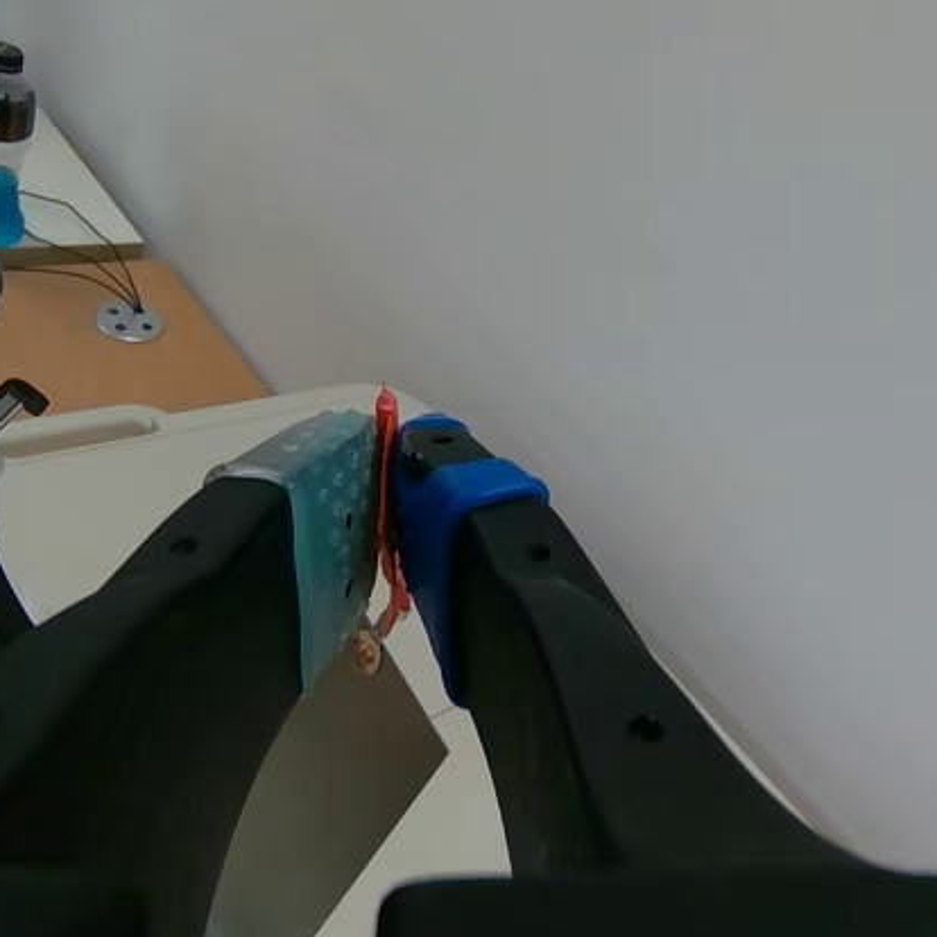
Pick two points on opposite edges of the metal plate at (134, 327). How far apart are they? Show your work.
Physical size ≈ 7.3 cm
Edges: (97, 312), (159, 333)
Apparent size = √((159 - 97)² + (333 - 312)²) = 65 px
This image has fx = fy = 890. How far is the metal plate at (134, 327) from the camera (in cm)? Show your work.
Depth = focal length · physical size / apparent size = 890 · 7.3 / 65 = 100.0 cm
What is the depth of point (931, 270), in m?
0.512
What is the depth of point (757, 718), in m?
0.658
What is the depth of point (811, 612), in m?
0.611
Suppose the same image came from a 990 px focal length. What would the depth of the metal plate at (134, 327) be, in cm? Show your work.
Depth = focal length · physical size / apparent size = 990 · 7.3 / 65 = 111.2 cm
